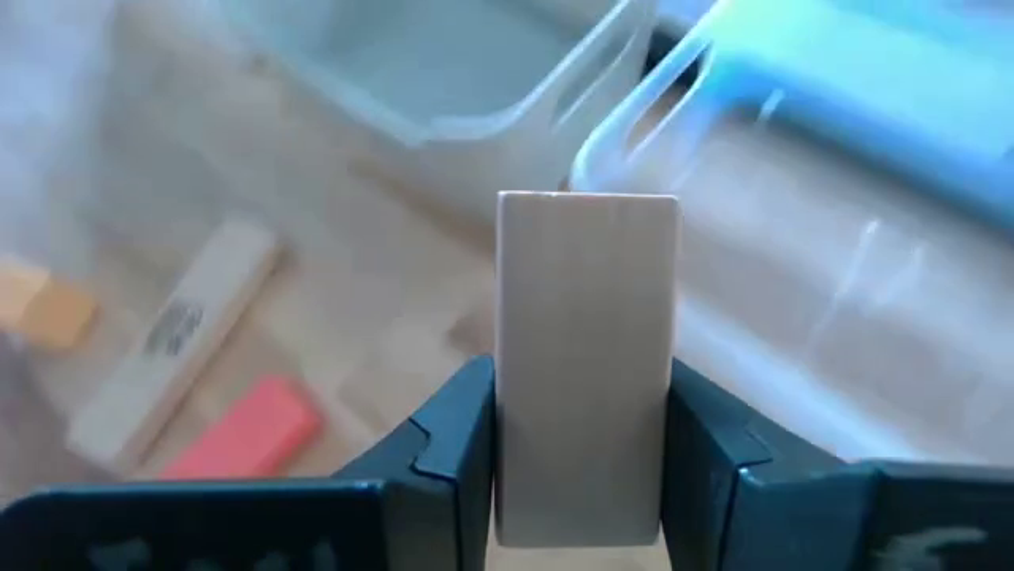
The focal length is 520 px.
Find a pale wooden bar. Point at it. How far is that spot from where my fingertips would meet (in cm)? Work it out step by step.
Where the fingertips would meet: at (566, 375), depth ≈ 10.9 cm
Pale wooden bar: at (585, 349), depth ≈ 8.5 cm
Ahead = object depth - fingertip depth = 8.5 - 10.9 = -2.4 cm
Right of the fingertips ≈ 0.1 cm
Down from the fingertips ≈ -0.8 cm
Total distance = √(ahead² + right² + down²) = √((-2.4)² + 0.1² + (-0.8)²) = 2.5 cm
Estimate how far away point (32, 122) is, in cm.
33.4
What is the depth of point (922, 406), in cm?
20.8
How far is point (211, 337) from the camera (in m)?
0.248
